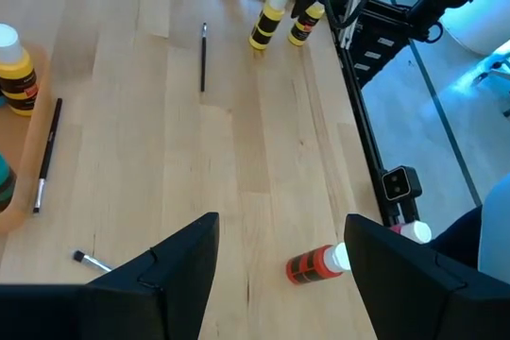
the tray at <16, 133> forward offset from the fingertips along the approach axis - 22.4 centimetres
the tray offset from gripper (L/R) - 26.6 centimetres left
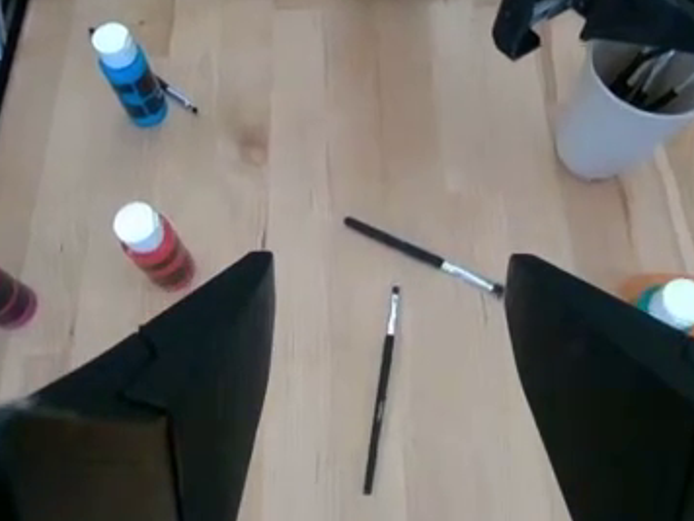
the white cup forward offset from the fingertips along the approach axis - 32.5 centimetres
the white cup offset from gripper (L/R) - 17.9 centimetres right
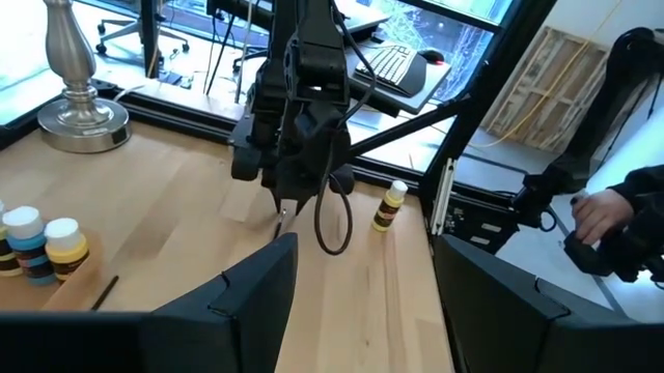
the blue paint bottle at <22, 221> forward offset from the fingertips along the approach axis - 19.9 centimetres
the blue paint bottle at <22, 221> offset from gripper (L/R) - 31.9 centimetres left
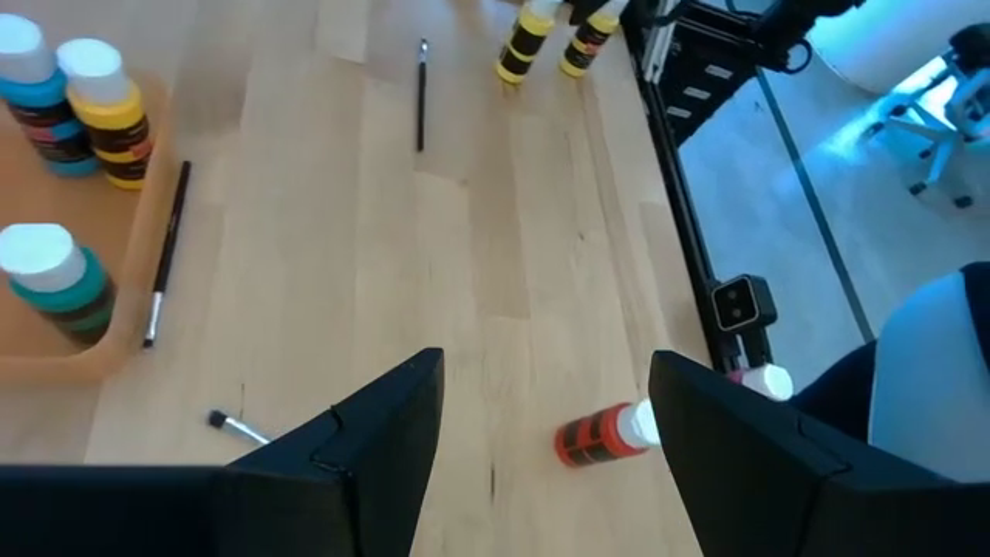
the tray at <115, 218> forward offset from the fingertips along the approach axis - 22.4 centimetres
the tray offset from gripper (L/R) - 26.5 centimetres left
